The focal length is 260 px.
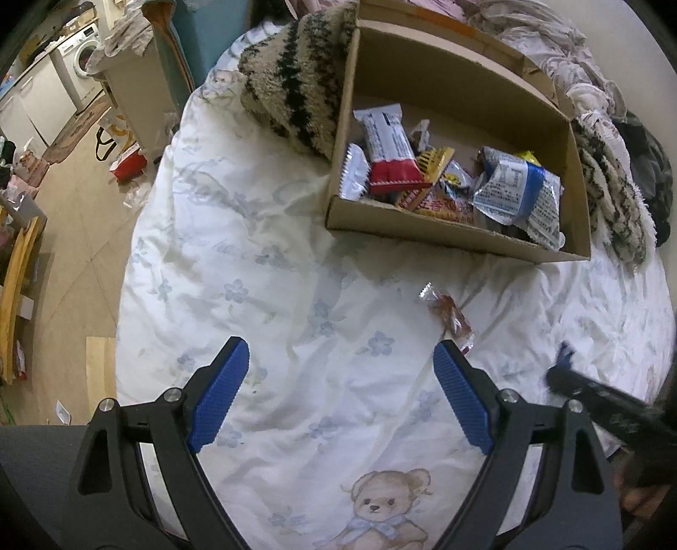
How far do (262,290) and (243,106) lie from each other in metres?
0.259

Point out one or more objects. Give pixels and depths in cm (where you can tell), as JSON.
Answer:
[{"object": "striped furry blanket", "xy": [291, 81], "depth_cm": 22.5}, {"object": "bin", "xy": [135, 85]}, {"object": "cardboard box", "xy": [444, 230]}, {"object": "small orange-brown wrapped candy", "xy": [449, 315], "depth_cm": 22.5}]

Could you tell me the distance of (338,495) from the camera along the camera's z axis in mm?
149

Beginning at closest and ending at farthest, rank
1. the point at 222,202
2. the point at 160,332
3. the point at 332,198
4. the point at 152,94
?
the point at 332,198 < the point at 160,332 < the point at 222,202 < the point at 152,94

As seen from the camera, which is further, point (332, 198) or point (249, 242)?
point (249, 242)

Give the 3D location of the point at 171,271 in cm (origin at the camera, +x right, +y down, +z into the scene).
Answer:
(-15.9, 0.0, 20.8)

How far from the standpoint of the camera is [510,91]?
0.190 metres

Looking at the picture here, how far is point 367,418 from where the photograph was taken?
0.183m

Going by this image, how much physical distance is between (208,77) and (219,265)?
15.69 inches

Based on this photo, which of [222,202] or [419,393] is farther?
[222,202]

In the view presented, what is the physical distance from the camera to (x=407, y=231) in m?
0.207

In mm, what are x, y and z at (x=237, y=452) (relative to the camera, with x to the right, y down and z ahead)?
(-81, 143, 158)

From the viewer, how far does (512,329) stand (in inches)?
8.92

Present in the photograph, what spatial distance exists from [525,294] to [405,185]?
20.1cm

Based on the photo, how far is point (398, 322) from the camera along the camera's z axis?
21.9 cm

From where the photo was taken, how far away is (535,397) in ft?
0.653

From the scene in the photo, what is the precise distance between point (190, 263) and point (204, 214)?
54 millimetres

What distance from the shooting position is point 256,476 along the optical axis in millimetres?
150
